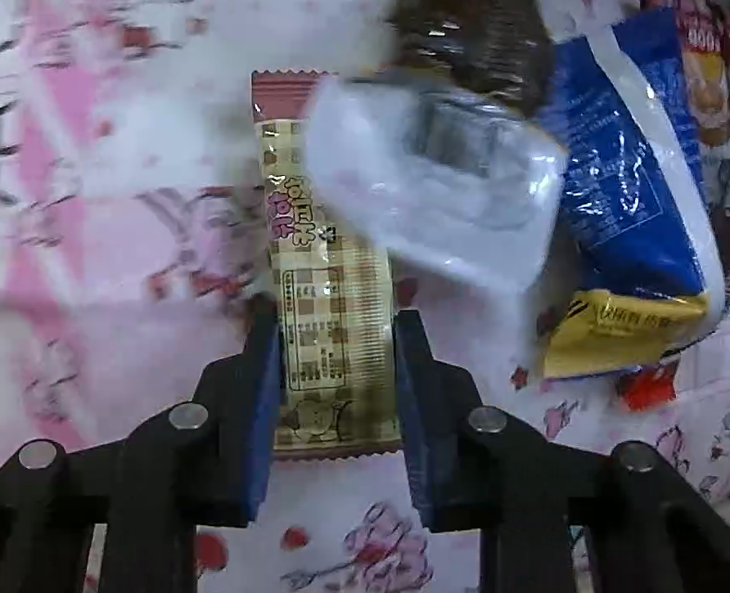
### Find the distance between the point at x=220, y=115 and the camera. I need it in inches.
5.2in

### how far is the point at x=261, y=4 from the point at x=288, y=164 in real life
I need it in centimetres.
5.6cm

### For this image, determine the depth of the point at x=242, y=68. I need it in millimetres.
131mm

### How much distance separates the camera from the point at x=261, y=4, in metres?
0.128m

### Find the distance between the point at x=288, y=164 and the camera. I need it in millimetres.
117mm

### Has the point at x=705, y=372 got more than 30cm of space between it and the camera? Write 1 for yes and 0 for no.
0

